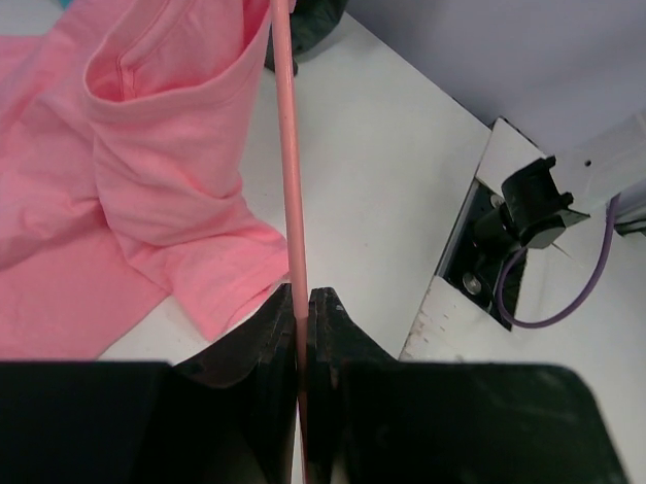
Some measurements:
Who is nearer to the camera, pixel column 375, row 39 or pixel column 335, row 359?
Pixel column 335, row 359.

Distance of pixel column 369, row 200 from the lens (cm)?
Approx. 51.4cm.

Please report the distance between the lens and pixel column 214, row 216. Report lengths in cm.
Approx. 35.3cm.

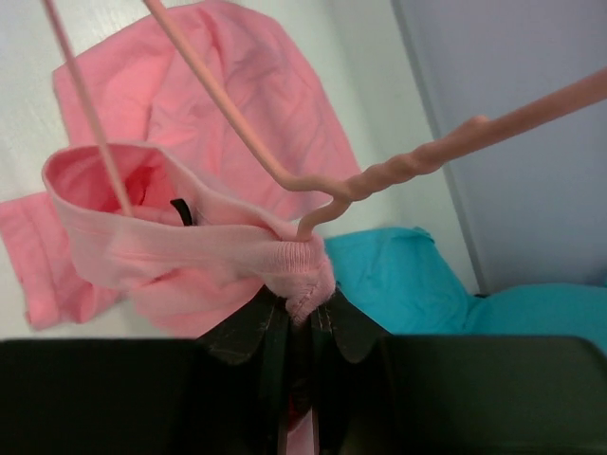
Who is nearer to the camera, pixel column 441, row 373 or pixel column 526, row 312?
Pixel column 441, row 373.

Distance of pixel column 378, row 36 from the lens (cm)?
Approx. 54.2cm.

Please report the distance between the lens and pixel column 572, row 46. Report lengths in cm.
Approx. 42.7cm.

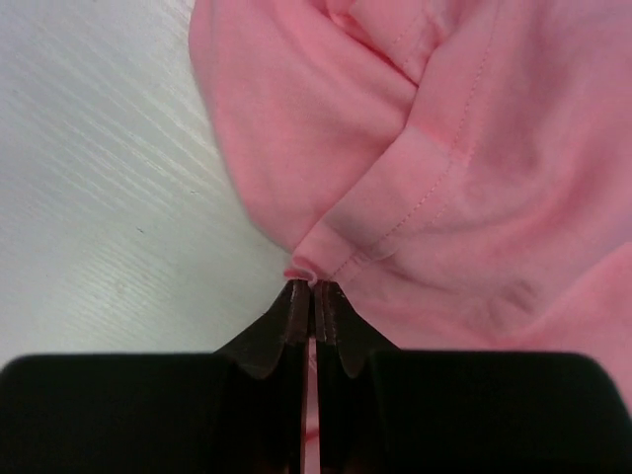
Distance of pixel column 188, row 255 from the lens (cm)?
Approx. 15.5cm.

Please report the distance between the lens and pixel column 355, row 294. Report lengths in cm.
Approx. 14.6cm.

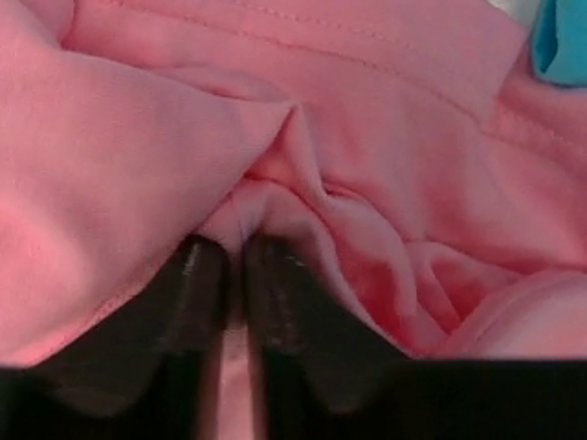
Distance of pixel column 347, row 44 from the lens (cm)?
Approx. 14.8cm.

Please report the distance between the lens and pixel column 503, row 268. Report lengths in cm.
Approx. 17.1cm.

